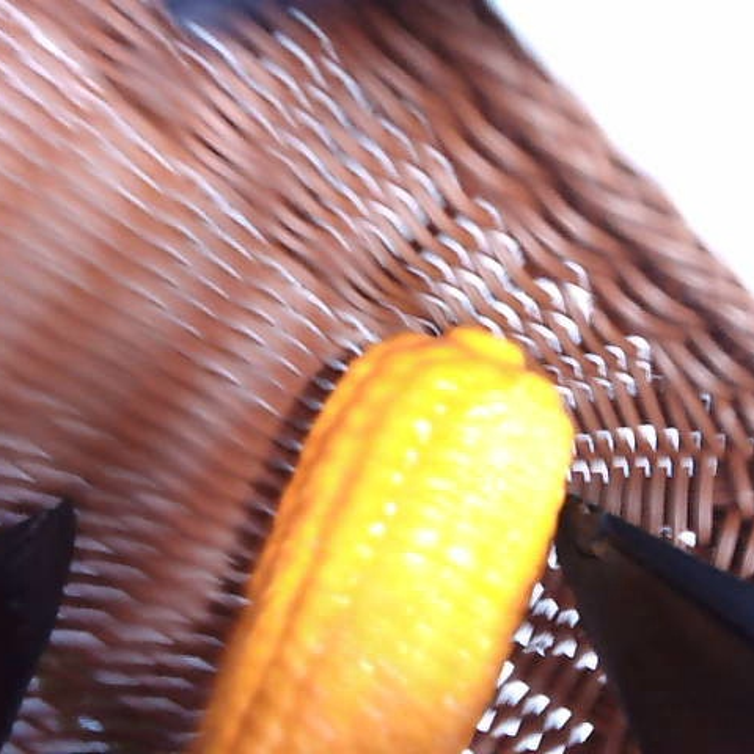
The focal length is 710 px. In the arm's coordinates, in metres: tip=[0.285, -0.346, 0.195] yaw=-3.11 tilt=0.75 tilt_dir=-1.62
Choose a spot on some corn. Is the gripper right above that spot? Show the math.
Corn: pixel (409, 542)
Spot straight below the gripper: (317, 522)
Error right in the picture ≈ 0.008 m
Error up in the picture ≈ -0.011 m
Picture right, in the arm's axes = (cos(yaw), sin(yaw)) = (cos(-3.11), sin(-3.11)) = (-1.000, -0.032)
Picture up, in the arm's axes = (-sin(yaw), cos(yaw)) = (0.032, -1.000)
Move = error right × picture right + error up × picture up = 0.008 × (-1.000, -0.032) + (-0.011) × (0.032, -1.000) = (-0.008, 0.011) m
Goal = tip + move = (0.285, -0.346) + (-0.008, 0.011) = (0.277, -0.335) m
Length of the move = √((-0.008)² + 0.011²) = 0.014 m
Lined up (within 0.02 m)? 0.014 < 0.02, so yes
